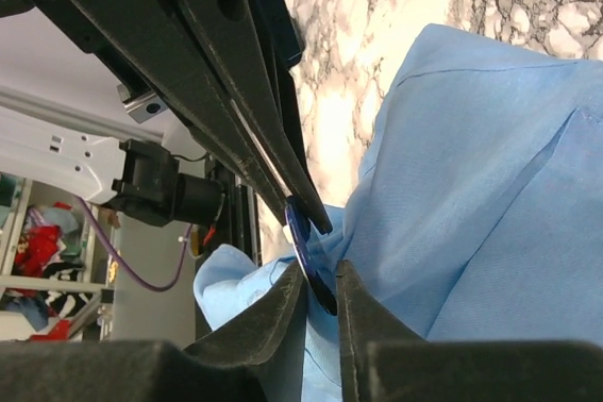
Along the tool's pointing axis, how far past the tip is the pocket? [meters] Answer in JSON.
Answer:
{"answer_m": 0.020}
For the pocket, what's the left/right correction for the gripper? [meters] Answer in JSON. Use signs: + is right.
Answer:
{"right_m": 0.108}
